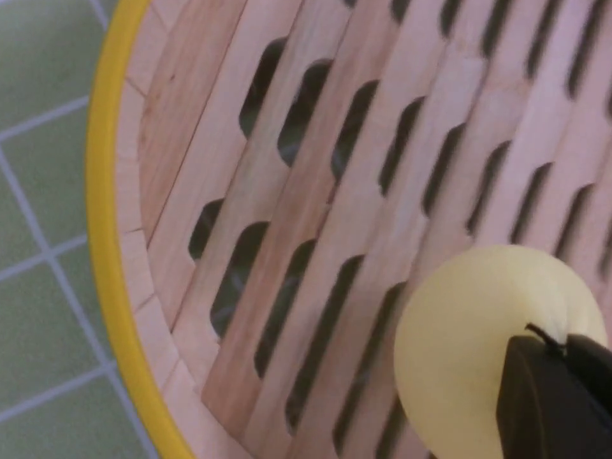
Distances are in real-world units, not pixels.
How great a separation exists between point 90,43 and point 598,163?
16.1 cm

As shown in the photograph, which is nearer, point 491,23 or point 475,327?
point 475,327

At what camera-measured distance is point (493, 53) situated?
0.171m

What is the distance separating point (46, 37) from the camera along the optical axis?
7.26 inches

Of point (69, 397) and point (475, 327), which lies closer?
point (475, 327)

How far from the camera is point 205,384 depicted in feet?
0.508

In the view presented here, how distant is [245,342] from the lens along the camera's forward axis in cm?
15.6

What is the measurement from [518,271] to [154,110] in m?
0.101

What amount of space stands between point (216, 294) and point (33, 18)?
0.107 metres

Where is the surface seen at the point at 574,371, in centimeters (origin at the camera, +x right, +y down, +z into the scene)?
(4.7, 2.5, 10.0)

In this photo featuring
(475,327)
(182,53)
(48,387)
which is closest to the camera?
(475,327)

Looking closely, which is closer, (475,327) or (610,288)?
(475,327)

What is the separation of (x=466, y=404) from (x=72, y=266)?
12.6cm

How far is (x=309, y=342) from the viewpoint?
15.9 centimetres

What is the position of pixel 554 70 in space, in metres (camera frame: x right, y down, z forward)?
(0.074, -0.048, 0.171)

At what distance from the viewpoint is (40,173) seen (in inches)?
7.19

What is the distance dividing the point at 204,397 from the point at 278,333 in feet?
0.085

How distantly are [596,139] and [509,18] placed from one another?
0.045 metres

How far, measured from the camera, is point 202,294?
15.5cm

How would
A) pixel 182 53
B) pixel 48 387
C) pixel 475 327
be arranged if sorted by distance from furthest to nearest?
pixel 48 387 > pixel 182 53 > pixel 475 327

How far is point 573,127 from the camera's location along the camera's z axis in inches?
6.68

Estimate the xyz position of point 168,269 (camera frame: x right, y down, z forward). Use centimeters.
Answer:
(-3.6, 1.1, 15.3)

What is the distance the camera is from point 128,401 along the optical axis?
0.183 m
